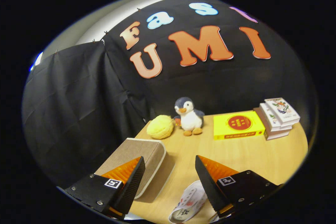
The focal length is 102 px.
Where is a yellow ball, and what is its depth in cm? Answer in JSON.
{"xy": [160, 126], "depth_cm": 55.5}
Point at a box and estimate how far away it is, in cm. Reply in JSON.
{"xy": [139, 153], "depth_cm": 30.3}
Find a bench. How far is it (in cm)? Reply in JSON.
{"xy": [246, 155], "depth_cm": 29.1}
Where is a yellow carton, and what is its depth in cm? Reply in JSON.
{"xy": [238, 125], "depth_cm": 41.9}
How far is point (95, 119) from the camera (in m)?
0.771
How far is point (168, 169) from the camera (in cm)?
34.5
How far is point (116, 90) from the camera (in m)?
0.954
